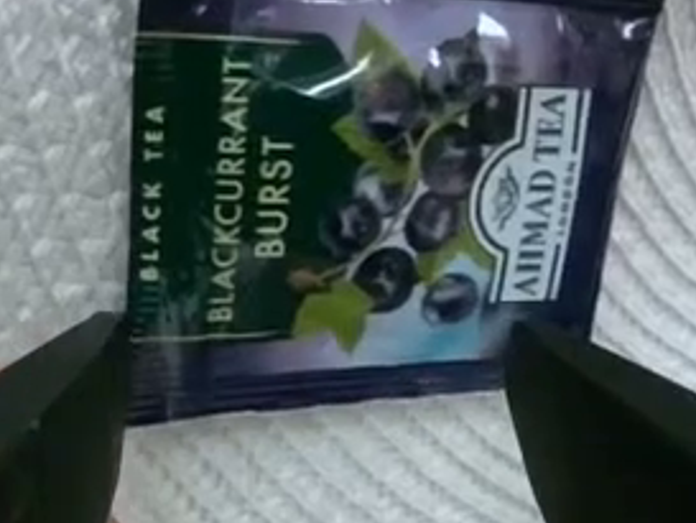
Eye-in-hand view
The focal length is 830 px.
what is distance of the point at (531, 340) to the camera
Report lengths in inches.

Roughly 4.0 inches

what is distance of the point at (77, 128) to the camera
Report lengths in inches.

Roughly 4.0 inches

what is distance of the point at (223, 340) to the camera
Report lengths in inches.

Roughly 4.4 inches

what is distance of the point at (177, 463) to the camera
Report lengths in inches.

Roughly 4.9 inches

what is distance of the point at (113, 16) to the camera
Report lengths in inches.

Roughly 3.9 inches

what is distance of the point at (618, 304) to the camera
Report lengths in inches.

Roughly 5.8 inches

